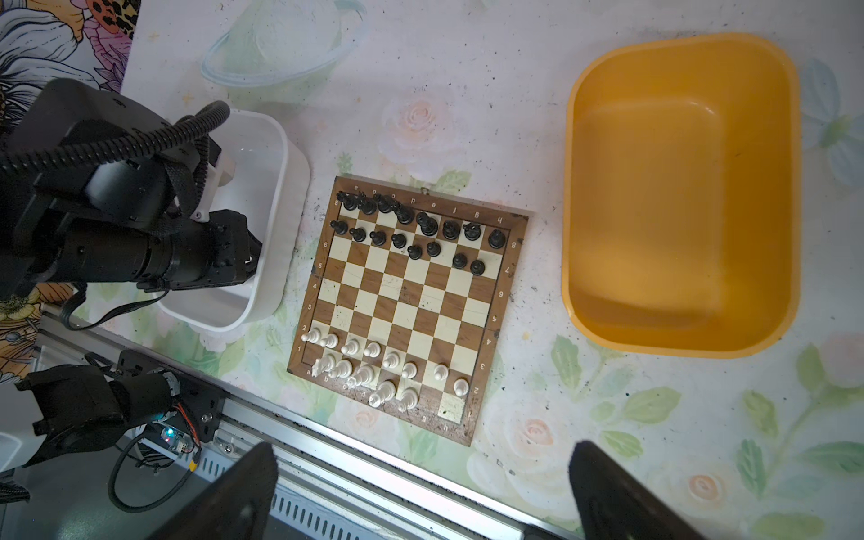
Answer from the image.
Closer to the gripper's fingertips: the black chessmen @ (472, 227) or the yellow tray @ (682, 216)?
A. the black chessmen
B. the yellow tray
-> A
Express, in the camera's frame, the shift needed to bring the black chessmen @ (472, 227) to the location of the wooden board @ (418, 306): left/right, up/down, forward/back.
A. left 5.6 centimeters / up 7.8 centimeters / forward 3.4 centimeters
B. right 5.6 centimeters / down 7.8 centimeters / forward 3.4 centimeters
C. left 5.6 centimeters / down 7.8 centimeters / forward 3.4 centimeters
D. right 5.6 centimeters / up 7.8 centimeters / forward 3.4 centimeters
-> C
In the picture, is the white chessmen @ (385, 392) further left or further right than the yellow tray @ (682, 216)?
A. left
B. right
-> A
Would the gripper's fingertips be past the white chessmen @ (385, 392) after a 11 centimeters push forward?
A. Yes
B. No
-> B
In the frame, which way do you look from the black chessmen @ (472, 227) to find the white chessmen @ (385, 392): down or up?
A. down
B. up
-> A
